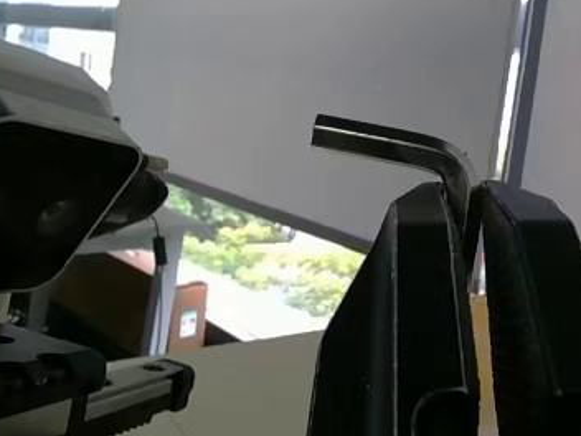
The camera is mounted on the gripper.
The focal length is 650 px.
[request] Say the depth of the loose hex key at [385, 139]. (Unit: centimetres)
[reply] 10.8cm
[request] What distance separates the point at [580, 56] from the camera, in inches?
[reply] 32.7in
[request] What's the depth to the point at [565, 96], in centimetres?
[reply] 85.1cm
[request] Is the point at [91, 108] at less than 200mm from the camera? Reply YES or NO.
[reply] YES
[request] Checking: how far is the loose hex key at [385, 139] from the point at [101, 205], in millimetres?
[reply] 65mm
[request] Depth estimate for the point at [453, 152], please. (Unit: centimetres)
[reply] 9.9cm
